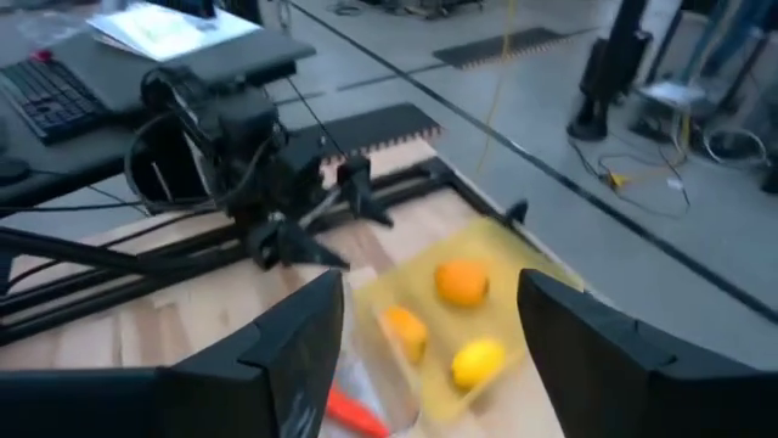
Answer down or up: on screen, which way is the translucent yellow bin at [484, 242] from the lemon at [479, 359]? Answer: Up.
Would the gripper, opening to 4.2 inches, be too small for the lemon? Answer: No.
